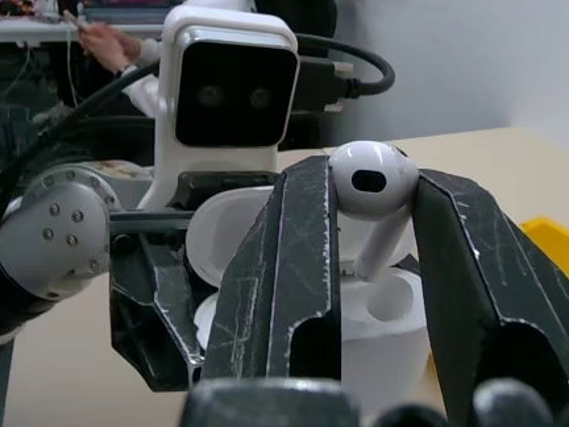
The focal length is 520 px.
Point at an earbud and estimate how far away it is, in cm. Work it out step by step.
Position in the image: (372, 181)
Endpoints: (346, 214), (411, 199)
Size in pixels = √((411 - 346)² + (214 - 199)²) = 67 px
Actual size ≈ 1.3 cm
Distance = focal length · actual size / size in pixels = 520 · 1.3 / 67 = 10.1 cm
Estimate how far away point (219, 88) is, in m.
0.179
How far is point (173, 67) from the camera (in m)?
0.174
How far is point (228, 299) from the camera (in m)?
0.061
